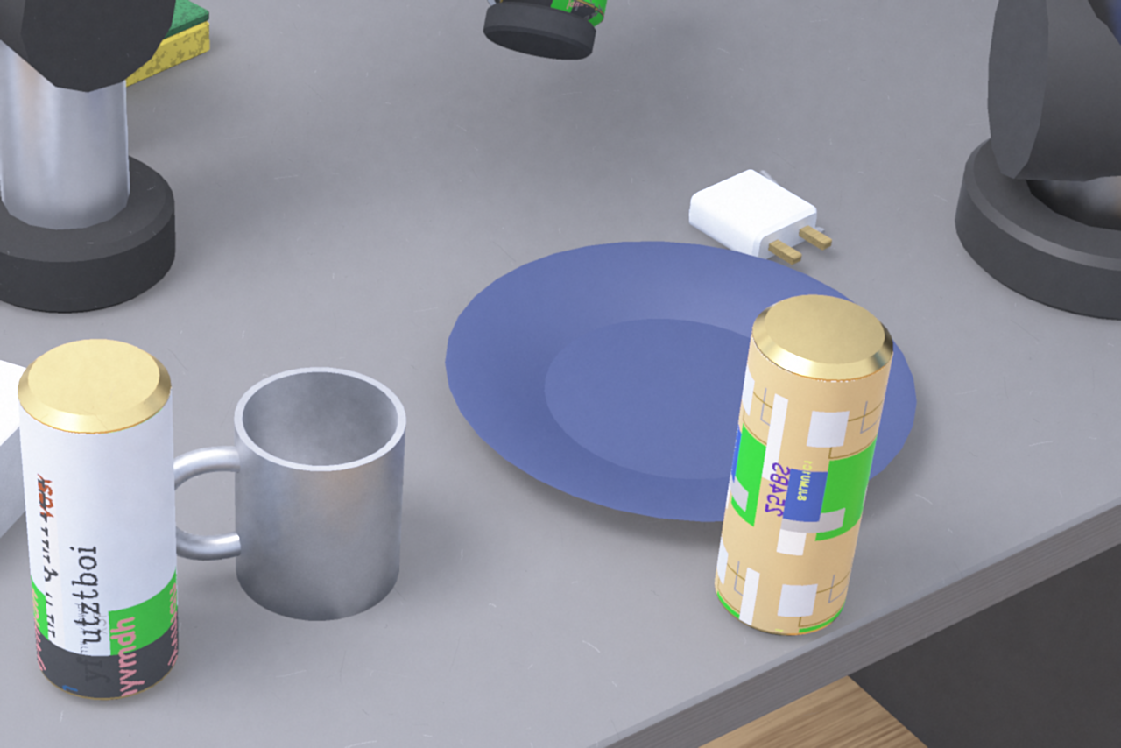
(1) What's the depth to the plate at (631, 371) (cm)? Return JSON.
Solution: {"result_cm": 107.4}
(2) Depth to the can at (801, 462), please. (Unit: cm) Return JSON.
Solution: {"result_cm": 88.7}
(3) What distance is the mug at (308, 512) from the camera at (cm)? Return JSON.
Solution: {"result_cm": 89.8}
